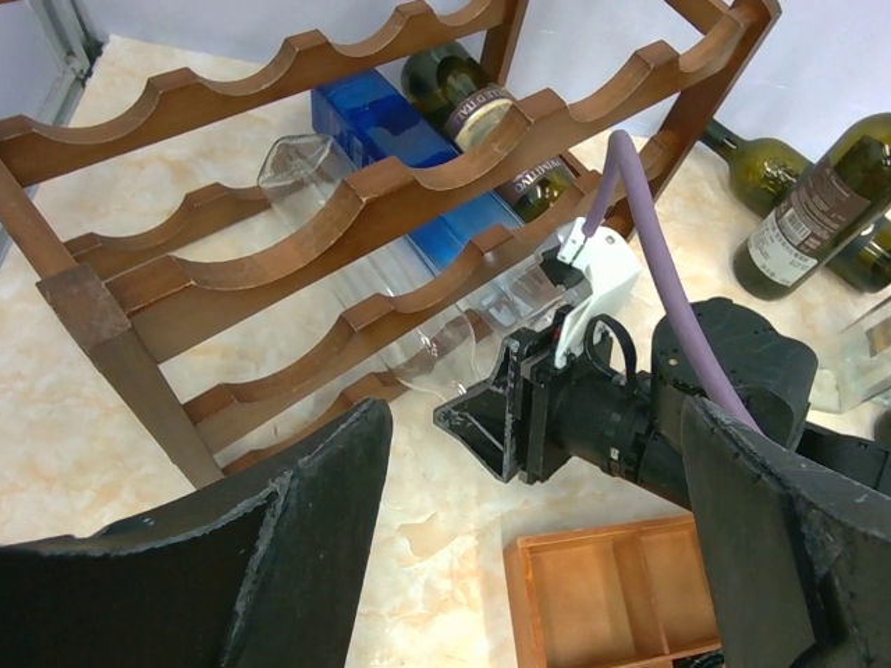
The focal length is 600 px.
TCP approach distance the rack located at (x=141, y=302) = 2 inches
the rack located at (x=141, y=302) lateral side relative to the gripper = Left
